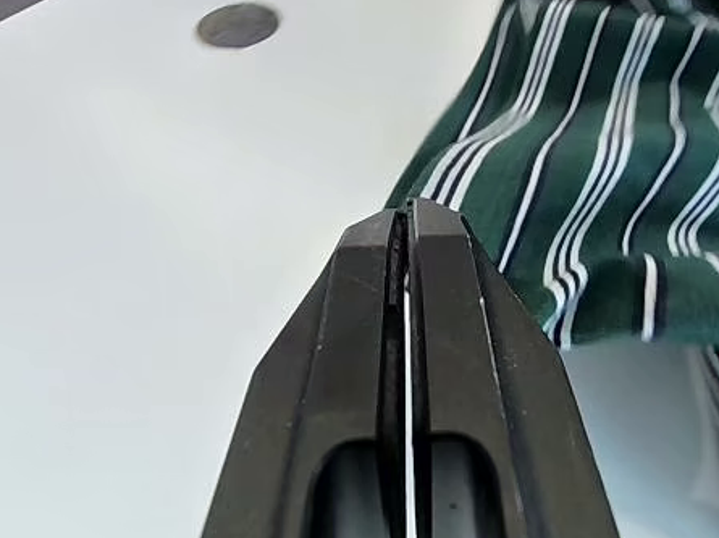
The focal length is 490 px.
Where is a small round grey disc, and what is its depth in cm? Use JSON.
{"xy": [239, 25], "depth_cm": 37.4}
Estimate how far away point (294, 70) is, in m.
0.34
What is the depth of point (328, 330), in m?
0.06
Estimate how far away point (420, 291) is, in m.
0.07
